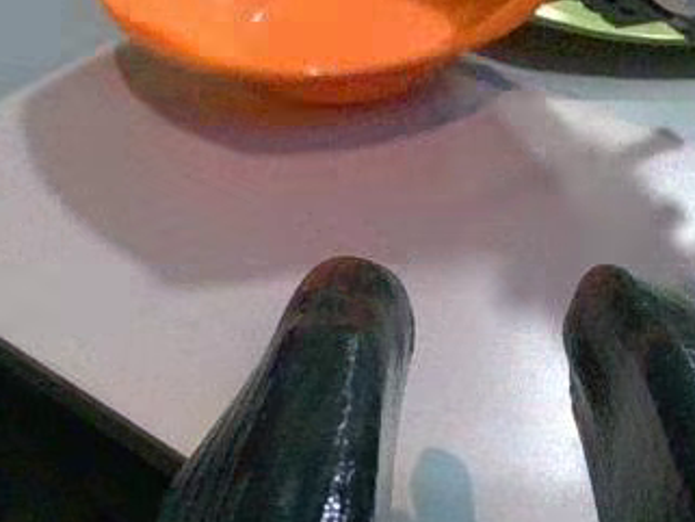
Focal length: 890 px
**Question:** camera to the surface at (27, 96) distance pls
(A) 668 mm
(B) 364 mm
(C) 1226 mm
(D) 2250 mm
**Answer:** B

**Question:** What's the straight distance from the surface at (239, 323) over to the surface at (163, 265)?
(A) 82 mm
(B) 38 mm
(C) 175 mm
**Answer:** B

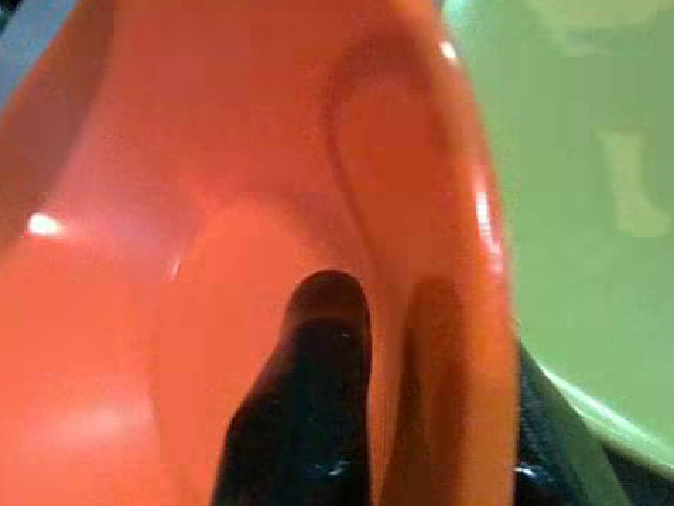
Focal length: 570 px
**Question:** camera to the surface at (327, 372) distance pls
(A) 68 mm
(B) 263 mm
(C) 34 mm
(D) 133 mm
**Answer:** A

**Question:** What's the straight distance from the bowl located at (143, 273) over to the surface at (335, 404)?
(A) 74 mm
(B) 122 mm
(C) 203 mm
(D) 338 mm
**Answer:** B

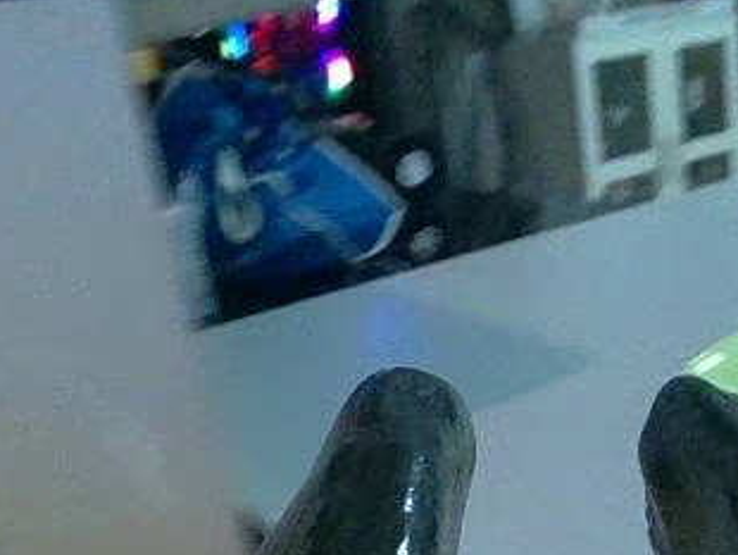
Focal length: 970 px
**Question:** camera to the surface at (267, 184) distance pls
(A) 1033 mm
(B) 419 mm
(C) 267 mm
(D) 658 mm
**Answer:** A

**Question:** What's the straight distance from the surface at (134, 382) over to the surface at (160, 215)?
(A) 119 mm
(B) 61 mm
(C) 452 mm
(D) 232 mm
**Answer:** B

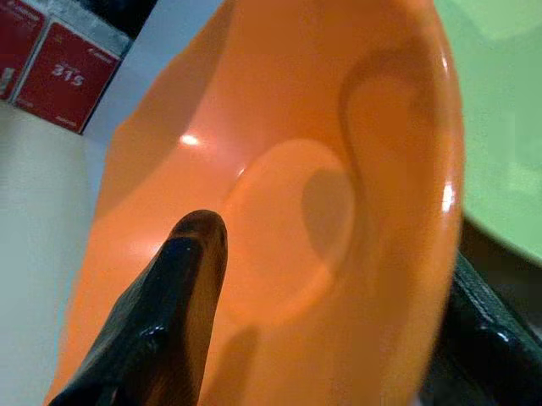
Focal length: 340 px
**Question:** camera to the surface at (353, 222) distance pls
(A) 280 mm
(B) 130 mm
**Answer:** B

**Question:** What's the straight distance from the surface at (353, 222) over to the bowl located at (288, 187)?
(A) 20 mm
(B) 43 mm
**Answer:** B

